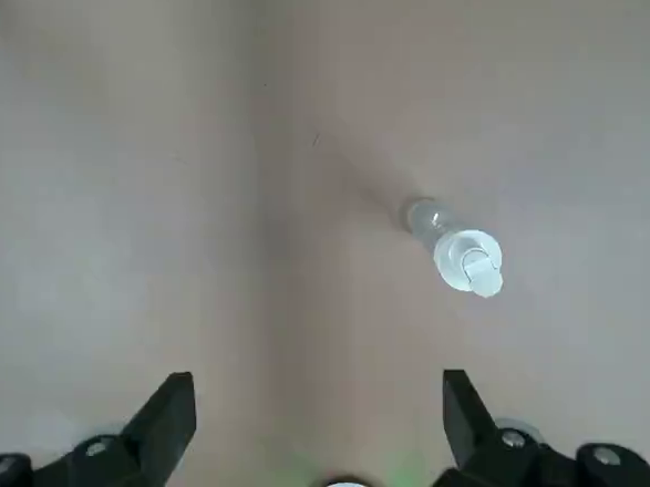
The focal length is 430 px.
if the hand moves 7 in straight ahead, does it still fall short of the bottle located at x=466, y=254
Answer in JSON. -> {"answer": true}
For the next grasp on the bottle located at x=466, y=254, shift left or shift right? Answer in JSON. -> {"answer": "right"}
